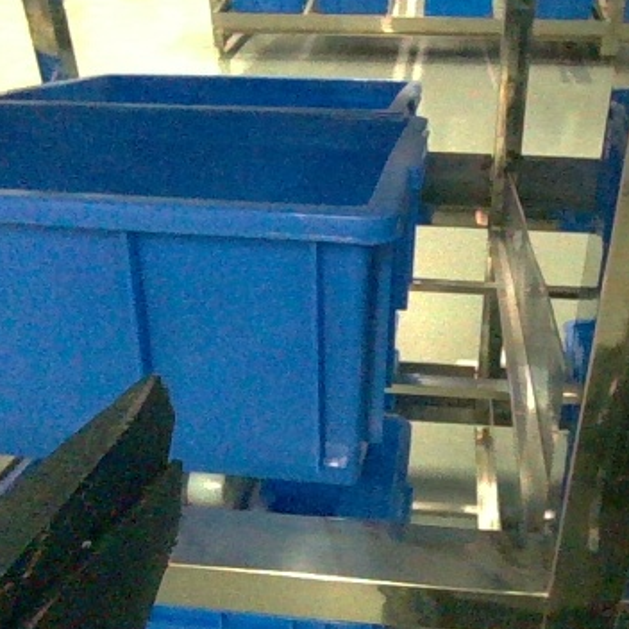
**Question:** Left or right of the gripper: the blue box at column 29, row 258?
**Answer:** left

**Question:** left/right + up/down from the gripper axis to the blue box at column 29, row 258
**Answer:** left by 214 millimeters / down by 139 millimeters

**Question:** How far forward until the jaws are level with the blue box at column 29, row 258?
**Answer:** approx. 260 millimeters

